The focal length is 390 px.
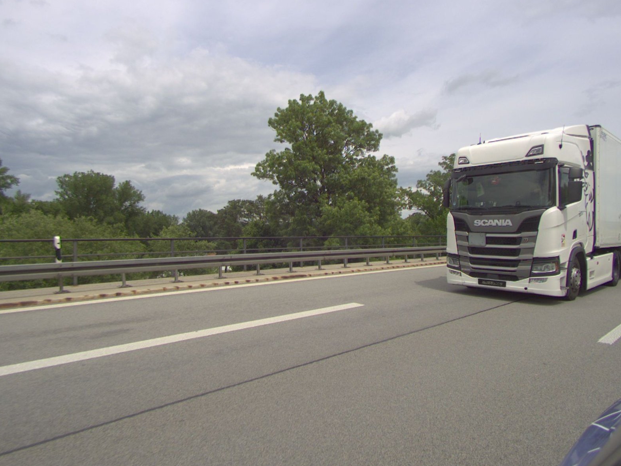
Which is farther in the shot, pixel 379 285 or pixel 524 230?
pixel 379 285

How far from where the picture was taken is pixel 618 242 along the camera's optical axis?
10977 mm

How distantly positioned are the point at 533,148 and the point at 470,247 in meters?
2.45

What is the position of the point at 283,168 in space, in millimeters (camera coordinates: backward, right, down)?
(-34292, -2454, -5392)

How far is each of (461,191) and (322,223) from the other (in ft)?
67.6

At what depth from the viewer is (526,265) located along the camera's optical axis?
338 inches

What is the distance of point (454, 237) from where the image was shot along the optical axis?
9868 millimetres

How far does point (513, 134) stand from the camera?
33.5ft

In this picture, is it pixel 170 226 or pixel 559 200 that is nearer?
pixel 559 200

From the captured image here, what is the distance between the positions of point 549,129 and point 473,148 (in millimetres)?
1746

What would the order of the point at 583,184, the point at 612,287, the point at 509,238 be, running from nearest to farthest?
1. the point at 583,184
2. the point at 509,238
3. the point at 612,287

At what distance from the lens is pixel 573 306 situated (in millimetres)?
7918

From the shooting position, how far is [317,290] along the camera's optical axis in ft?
30.3

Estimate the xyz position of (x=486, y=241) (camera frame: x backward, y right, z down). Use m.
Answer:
(-9.22, 4.03, 0.19)

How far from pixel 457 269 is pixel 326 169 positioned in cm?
2771

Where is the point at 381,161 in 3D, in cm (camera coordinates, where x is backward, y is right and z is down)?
(-3804, 675, -656)

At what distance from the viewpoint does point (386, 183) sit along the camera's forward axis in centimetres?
3586

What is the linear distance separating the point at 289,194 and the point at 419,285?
83.4 feet

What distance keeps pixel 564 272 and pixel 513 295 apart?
123 centimetres

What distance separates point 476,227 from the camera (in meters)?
9.41

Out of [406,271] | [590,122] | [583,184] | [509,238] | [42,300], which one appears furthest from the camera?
[406,271]

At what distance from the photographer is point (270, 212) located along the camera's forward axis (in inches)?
1426
